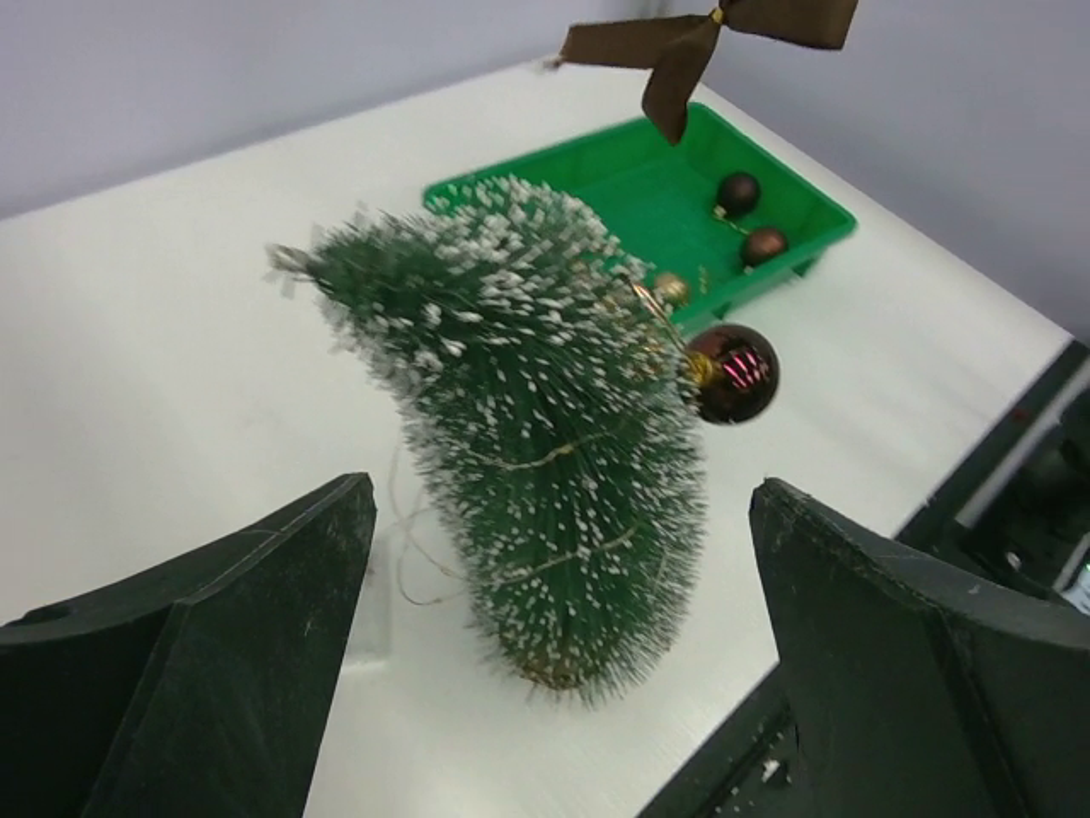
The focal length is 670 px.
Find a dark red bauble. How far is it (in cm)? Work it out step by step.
Location: (740, 374)
Edge pixels: (726, 324), (745, 421)
Apparent size = sqrt((745 - 726)**2 + (421 - 324)**2) = 99 px
Actual size ~ 3.5 cm
Distance from the camera = focal length * actual size / apparent size = 670 * 3.5 / 99 = 23.7 cm
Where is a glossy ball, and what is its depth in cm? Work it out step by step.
Location: (740, 191)
Edge pixels: (738, 172), (738, 217)
Apparent size = 217 - 172 = 45 px
Actual size ~ 4.6 cm
Distance from the camera = focal length * actual size / apparent size = 670 * 4.6 / 45 = 68.5 cm
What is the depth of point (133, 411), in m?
0.501
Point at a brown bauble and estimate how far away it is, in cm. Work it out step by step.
Location: (767, 242)
Edge pixels: (741, 255), (782, 234)
Apparent size = sqrt((782 - 741)**2 + (255 - 234)**2) = 46 px
Actual size ~ 4.4 cm
Distance from the camera = focal length * actual size / apparent size = 670 * 4.4 / 46 = 64.1 cm
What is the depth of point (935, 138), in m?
0.768
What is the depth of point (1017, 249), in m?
0.759
